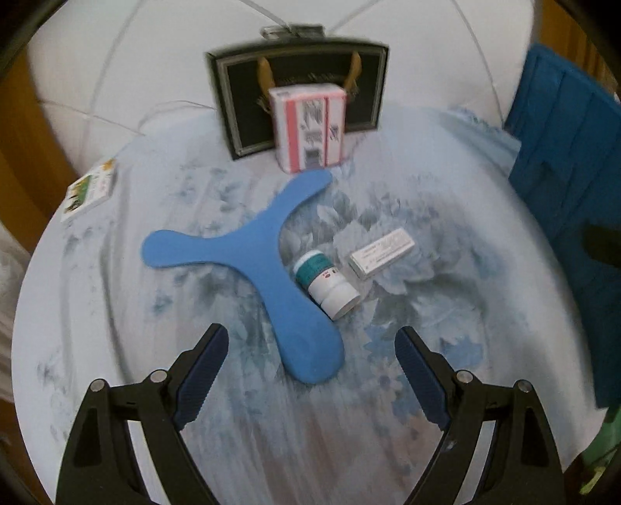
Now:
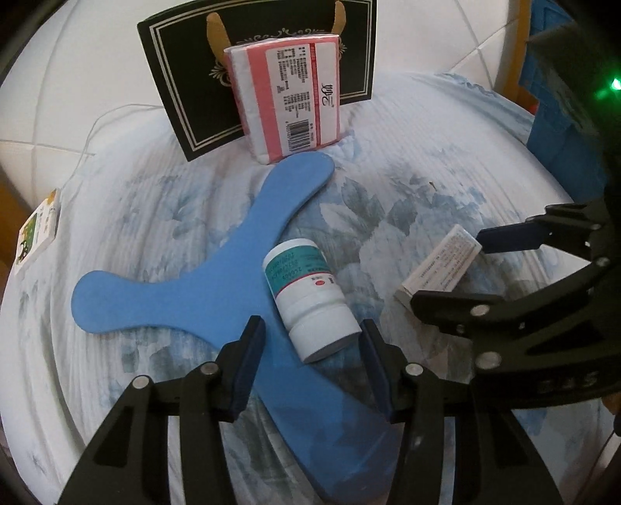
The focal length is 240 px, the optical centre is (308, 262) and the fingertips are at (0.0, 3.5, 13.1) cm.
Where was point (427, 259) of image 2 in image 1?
[372, 244]
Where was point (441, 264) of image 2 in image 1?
[379, 248]
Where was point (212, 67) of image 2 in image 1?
[258, 96]
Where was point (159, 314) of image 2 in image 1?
[209, 253]
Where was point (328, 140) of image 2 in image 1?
[332, 162]
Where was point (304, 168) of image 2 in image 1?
[311, 180]
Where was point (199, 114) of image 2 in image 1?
[246, 128]
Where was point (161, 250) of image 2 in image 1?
[211, 217]
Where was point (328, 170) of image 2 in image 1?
[326, 183]
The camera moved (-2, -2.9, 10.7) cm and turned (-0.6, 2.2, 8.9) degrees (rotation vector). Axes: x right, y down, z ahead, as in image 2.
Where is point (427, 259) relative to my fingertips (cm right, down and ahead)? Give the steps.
In image 1: (372, 244)
Lens distortion: too large to triangulate
Depth by eye ≈ 13.1 cm
Right of the camera ≈ 7.1 cm
Down from the camera ≈ -0.1 cm
Offset = (right, down, depth) − fingertips = (7.1, -0.1, 13.1) − (0.0, 3.5, 13.1) = (7.1, -3.6, 0.0) cm
Between the fingers? no
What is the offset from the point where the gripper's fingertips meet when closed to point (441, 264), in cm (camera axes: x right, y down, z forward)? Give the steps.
In image 1: (379, 248)
Lens distortion: too large to triangulate
Depth by eye ≈ 13.0 cm
Right of the camera ≈ 8.0 cm
Down from the camera ≈ 0.2 cm
Offset = (right, down, depth) − fingertips = (8.0, 0.2, 13.0) − (0.0, 3.5, 13.1) = (8.0, -3.3, -0.1) cm
Between the fingers? no
